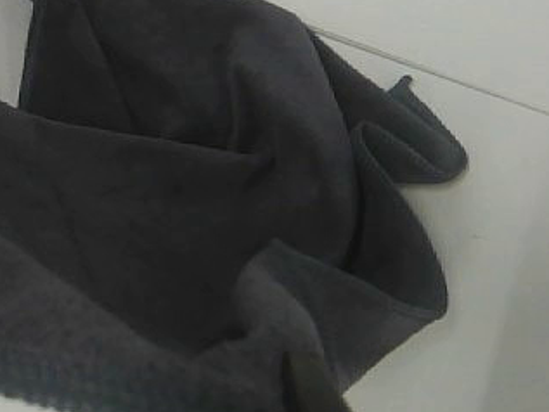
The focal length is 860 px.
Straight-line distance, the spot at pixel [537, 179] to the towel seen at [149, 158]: 23 cm.
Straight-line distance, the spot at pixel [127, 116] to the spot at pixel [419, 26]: 19 cm.
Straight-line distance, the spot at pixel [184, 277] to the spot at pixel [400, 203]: 13 cm.
